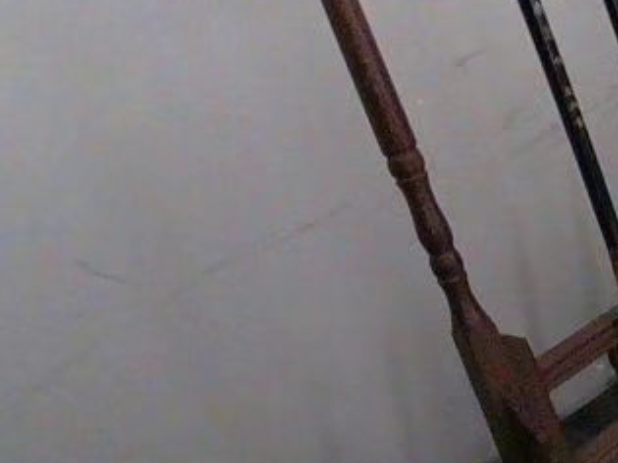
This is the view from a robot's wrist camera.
pixel x=44, y=420 camera depth - 37.5cm
pixel x=228, y=377 camera distance - 39.4cm
estimated depth of pixel x=83, y=361 - 37.5cm
pixel x=140, y=154 z distance from camera - 36.3cm
pixel x=273, y=367 camera range - 39.9cm
